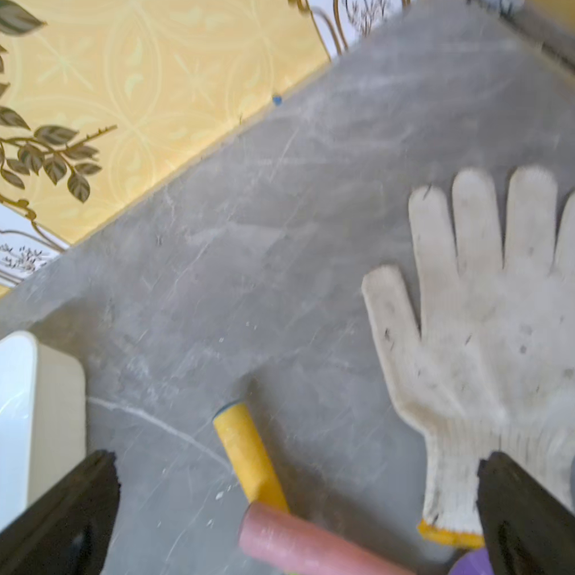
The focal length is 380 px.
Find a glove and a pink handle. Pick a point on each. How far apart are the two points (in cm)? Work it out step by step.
Glove: at (497, 370), depth ≈ 23.7 cm
Pink handle: at (284, 541), depth ≈ 21.8 cm
Gap across the image ≈ 15.6 cm
Depth gap = 23.7 - 21.8 = 1.9 cm
Straight-line distance = sqrt(gap across the image^2 + depth gap^2) = sqrt(15.6^2 + 1.9^2) = 15.7 cm
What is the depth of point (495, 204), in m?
0.285
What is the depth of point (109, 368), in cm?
38.6
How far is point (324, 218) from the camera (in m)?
0.355
